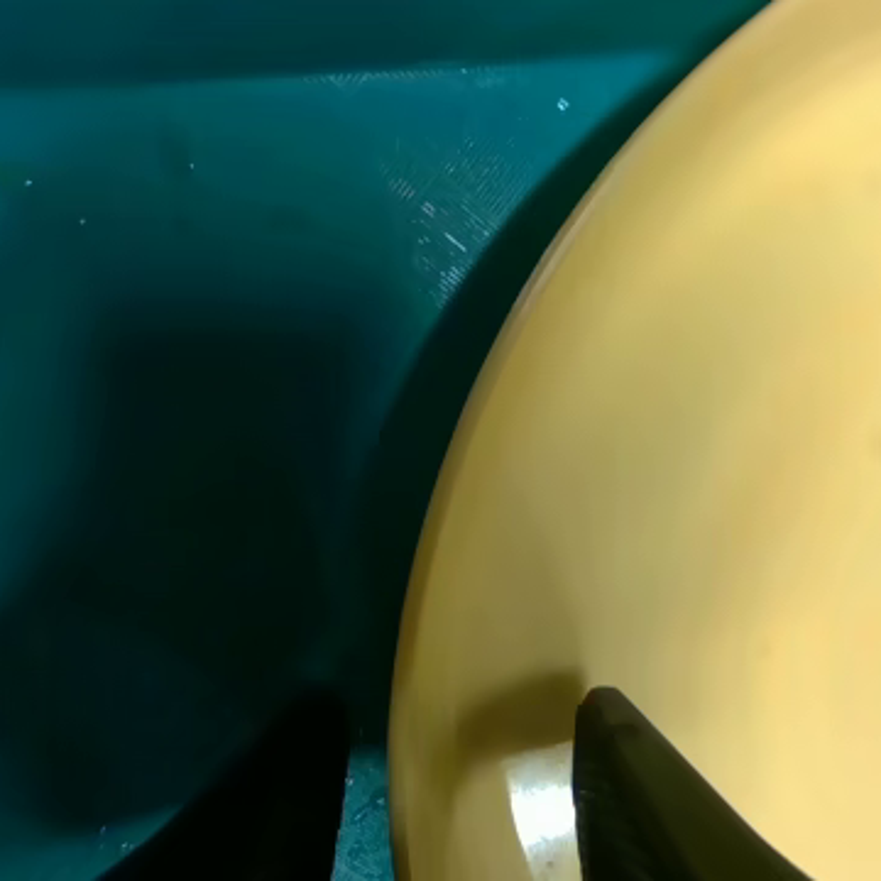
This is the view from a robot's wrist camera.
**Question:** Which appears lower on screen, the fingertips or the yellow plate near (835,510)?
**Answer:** In the photo, the fingertips appear lower than the yellow plate near (835,510).

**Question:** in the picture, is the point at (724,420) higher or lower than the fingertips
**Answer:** The point at (724,420) is higher in the picture.

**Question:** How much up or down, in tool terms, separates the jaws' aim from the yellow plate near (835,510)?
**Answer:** Around 18 millimeters up, I think.

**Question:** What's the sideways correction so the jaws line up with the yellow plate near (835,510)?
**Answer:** About 50 millimeters right.

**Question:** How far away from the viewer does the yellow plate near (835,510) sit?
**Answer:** Maybe 104 millimeters.

